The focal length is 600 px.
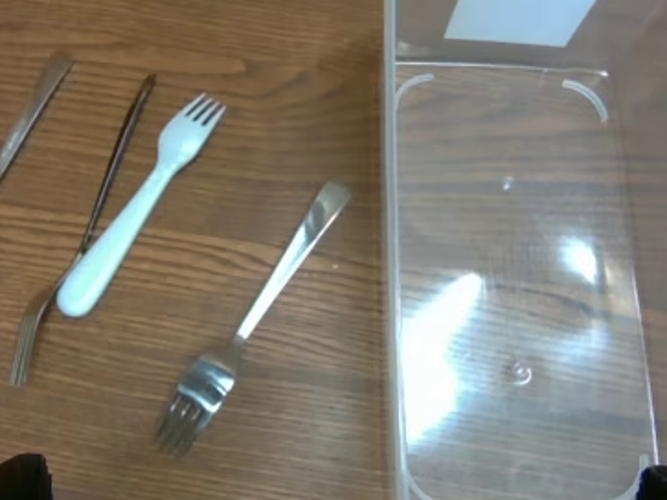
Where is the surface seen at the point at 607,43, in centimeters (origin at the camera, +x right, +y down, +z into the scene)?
(17.7, -13.3, 38.4)

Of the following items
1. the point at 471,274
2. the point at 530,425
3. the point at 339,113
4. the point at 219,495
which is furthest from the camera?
the point at 339,113

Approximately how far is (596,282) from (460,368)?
4.13 inches

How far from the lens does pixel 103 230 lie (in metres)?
0.36

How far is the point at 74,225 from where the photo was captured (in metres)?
0.36

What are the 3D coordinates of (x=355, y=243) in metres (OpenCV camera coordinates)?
(0.014, -0.004, 0.367)

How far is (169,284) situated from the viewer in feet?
1.16

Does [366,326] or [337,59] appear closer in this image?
[366,326]

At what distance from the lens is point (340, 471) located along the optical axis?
329 millimetres

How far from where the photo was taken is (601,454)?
0.34m

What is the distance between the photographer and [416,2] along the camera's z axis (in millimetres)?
349

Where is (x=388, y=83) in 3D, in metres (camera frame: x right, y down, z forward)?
(0.027, -0.081, 0.295)

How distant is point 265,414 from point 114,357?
0.300 feet

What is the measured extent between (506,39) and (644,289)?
0.18 m

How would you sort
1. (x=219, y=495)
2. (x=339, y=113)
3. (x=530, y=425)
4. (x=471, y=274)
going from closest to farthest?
1. (x=219, y=495)
2. (x=530, y=425)
3. (x=471, y=274)
4. (x=339, y=113)

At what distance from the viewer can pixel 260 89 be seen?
1.288ft

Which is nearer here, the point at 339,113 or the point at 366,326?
the point at 366,326

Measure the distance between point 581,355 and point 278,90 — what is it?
0.830ft

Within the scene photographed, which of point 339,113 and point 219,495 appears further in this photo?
point 339,113

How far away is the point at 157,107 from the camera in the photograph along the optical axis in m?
0.38

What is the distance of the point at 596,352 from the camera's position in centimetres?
35.7

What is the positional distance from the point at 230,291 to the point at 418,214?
12.5 cm

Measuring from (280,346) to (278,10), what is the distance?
0.23m
